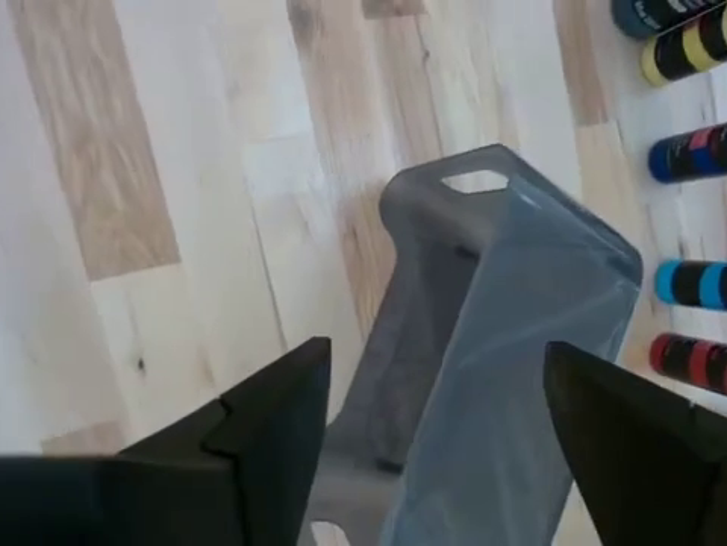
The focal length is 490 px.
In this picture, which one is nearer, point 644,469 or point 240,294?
point 644,469

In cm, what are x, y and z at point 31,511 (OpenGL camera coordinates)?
(-2.4, -1.8, -3.7)

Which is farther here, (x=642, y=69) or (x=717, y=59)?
(x=642, y=69)

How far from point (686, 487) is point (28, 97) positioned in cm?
30.2

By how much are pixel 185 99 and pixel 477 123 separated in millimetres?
172

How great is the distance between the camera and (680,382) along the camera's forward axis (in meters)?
0.358

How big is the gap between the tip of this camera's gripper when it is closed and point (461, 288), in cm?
20.8

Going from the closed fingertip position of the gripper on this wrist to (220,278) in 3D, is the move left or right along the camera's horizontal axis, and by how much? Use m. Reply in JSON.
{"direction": "left", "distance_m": 0.096}

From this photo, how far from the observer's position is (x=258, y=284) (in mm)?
282

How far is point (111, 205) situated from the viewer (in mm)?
262

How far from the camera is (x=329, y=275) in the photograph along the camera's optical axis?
0.291m

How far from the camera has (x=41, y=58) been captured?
250 millimetres

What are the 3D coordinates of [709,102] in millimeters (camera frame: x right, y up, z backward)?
(262, 129, -352)

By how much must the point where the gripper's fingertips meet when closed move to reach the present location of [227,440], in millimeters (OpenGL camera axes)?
(-35, -2, 45)

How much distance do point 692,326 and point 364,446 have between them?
0.267 meters

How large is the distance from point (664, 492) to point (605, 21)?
13.98 inches

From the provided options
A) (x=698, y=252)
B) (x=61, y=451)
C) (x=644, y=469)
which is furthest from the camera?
(x=698, y=252)

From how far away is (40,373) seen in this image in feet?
0.846

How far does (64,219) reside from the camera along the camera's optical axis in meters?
0.257

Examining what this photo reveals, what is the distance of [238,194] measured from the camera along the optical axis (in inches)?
10.88

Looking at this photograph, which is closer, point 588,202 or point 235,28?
point 235,28

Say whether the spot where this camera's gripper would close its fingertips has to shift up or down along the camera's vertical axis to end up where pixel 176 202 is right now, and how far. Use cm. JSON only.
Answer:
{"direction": "up", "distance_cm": 5.7}

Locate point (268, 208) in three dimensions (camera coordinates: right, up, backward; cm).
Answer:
(-5.3, 3.6, -28.1)

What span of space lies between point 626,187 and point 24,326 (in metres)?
0.376

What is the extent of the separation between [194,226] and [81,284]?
6.3cm

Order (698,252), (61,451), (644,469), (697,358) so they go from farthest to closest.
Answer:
(698,252) > (697,358) > (61,451) > (644,469)

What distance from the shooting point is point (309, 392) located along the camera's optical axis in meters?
0.087
